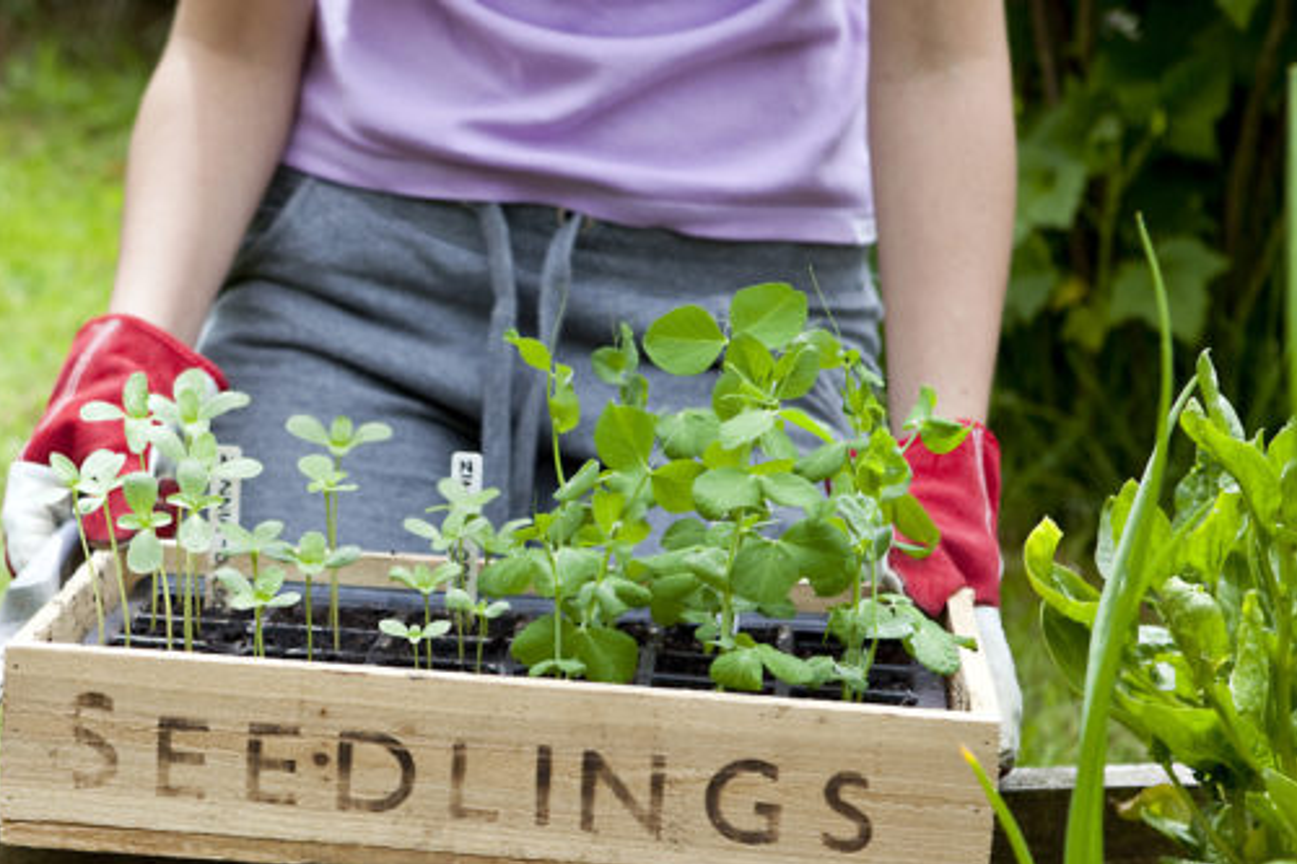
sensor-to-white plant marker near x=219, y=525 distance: 1.22 metres.
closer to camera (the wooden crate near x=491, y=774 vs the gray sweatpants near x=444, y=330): The wooden crate.
